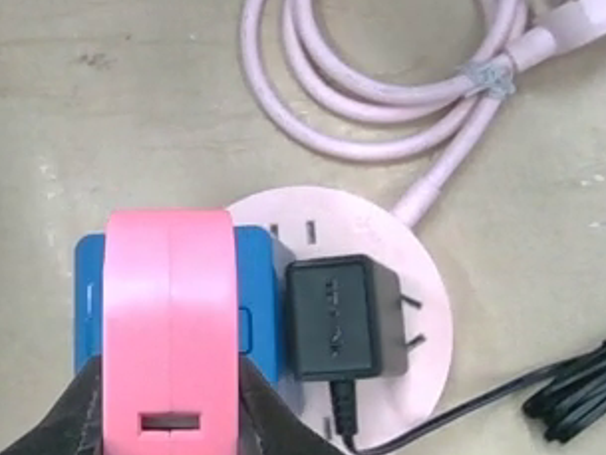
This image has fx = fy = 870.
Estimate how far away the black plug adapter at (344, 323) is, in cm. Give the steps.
Actual size ≈ 5.0 cm
Edges: (339, 258), (355, 434)
Size in the image = √((355 − 339)² + (434 − 258)²) = 177 px
Distance = focal length × actual size / size in the image = 870 × 5.0 / 177 = 24.6 cm
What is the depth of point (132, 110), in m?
0.353
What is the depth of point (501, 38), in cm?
30.8
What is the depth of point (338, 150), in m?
0.324
